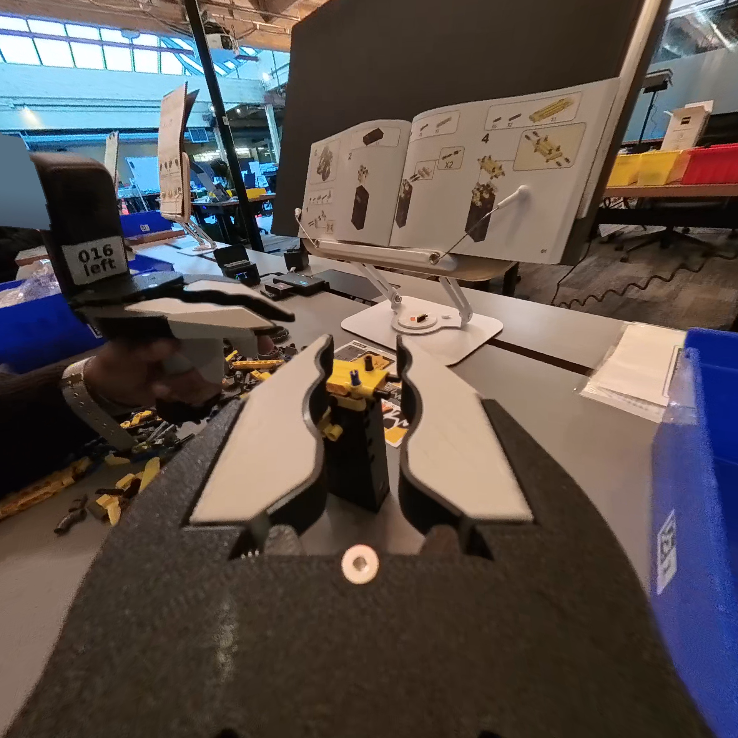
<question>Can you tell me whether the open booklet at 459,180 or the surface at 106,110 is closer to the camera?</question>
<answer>The open booklet at 459,180.</answer>
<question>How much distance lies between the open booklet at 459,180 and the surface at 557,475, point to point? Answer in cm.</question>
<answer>30.4 centimeters.</answer>
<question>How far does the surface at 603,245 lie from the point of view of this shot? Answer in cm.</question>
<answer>324.8 centimeters.</answer>
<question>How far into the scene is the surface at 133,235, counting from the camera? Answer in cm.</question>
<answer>179.1 centimeters.</answer>
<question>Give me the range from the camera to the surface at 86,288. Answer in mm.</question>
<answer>232 millimeters.</answer>
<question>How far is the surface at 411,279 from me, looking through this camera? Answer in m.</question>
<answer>0.709 meters.</answer>
